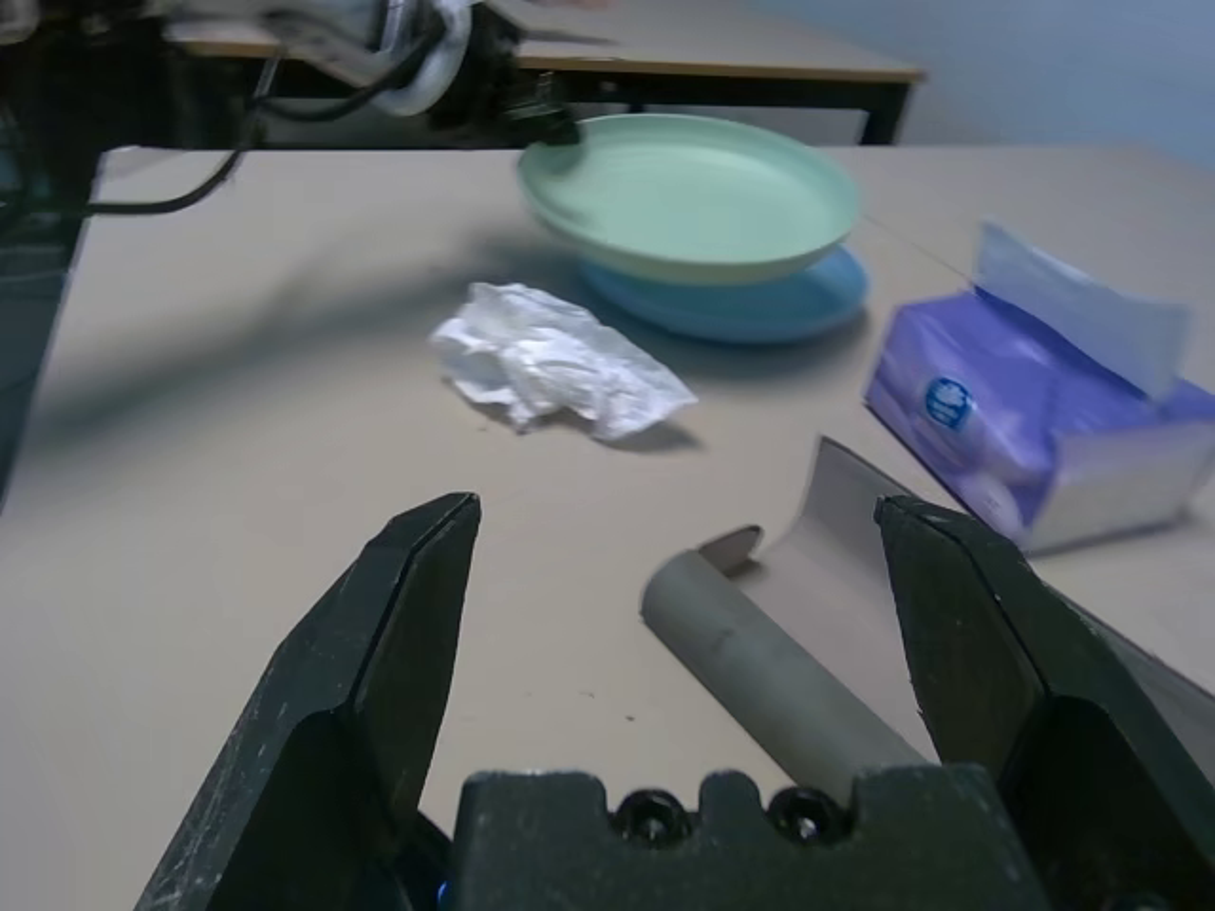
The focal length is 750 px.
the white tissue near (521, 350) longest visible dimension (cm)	10.0
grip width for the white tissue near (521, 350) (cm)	6.2
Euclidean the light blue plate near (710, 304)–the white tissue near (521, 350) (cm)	14.2
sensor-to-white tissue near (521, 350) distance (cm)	33.9
